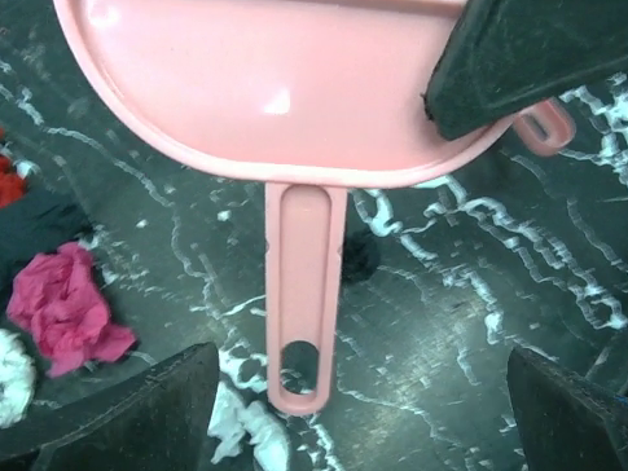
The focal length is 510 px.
How far are the gripper fingertips from the pink dustpan, in m? Format: JSON
=> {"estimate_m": 0.08}
